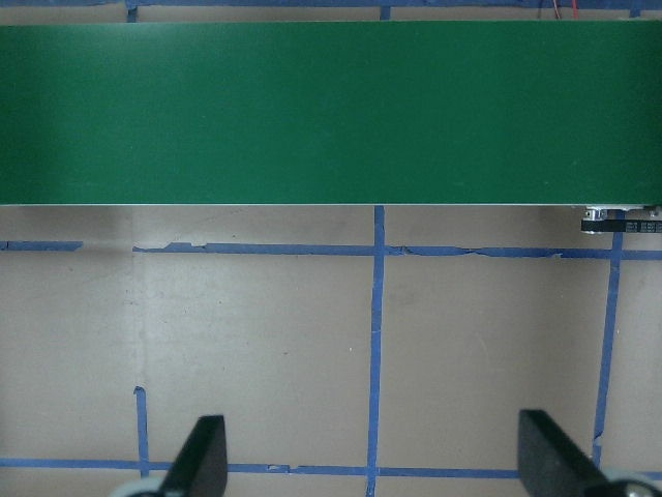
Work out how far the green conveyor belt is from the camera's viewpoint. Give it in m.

0.403m.

